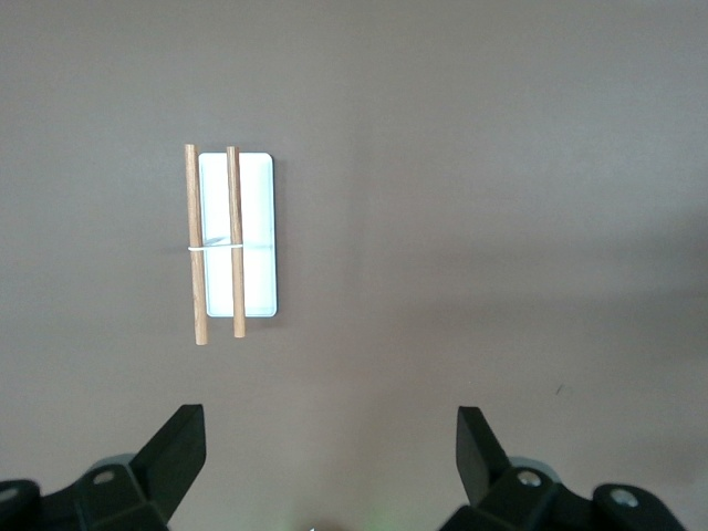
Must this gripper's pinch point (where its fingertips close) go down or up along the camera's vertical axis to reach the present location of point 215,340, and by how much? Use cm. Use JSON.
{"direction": "down", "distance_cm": 4.5}

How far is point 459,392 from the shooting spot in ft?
2.219

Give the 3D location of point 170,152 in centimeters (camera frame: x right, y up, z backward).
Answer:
(-26.9, 17.0, -61.4)

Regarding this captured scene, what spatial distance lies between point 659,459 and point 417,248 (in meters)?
0.538

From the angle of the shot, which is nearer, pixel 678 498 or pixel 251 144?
pixel 251 144

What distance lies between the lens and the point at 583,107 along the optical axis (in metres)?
0.612

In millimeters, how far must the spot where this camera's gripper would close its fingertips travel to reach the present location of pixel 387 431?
560

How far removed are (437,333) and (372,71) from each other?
39.6 centimetres

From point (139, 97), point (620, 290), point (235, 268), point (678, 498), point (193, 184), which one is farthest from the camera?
point (678, 498)

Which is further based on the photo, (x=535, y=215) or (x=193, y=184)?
(x=535, y=215)

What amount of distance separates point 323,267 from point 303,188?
11.9 cm

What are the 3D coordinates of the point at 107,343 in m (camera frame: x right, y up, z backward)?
(-0.385, -0.113, -0.657)

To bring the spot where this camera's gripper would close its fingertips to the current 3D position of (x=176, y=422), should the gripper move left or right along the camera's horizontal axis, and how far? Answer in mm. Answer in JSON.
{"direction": "left", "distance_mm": 48}

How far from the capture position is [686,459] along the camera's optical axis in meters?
0.700

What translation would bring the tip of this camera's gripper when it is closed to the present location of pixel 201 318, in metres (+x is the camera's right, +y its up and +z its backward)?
(-0.181, 0.004, -0.362)

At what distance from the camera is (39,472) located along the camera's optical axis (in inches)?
27.04

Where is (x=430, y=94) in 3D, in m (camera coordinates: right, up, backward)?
(0.104, 0.249, -0.606)

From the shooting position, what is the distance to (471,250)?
64.2 centimetres

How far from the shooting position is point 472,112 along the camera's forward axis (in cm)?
61.1

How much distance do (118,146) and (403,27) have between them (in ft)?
1.435

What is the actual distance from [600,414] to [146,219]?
30.26 inches

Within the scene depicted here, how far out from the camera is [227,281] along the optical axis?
2.049ft

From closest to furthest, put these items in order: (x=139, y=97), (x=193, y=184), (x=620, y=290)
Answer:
(x=193, y=184) → (x=139, y=97) → (x=620, y=290)

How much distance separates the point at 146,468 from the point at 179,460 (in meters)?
0.018

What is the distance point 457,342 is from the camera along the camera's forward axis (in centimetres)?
66.4

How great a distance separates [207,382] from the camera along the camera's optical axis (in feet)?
2.193

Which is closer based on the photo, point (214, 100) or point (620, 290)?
point (214, 100)
